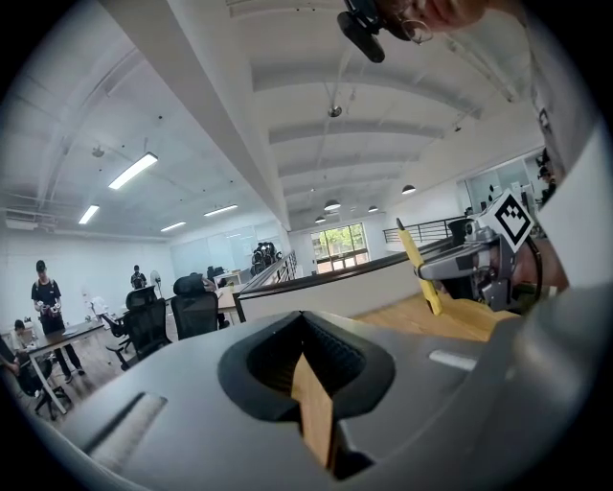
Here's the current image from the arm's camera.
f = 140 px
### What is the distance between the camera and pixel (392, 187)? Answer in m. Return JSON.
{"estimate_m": 6.607}

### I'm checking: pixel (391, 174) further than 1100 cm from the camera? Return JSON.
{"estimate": false}

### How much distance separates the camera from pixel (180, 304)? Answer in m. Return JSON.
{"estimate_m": 1.006}

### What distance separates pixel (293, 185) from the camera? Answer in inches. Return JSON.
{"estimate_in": 219.1}

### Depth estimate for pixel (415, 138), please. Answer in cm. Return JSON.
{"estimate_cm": 349.4}

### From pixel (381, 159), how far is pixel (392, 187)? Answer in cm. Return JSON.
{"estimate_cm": 264.2}

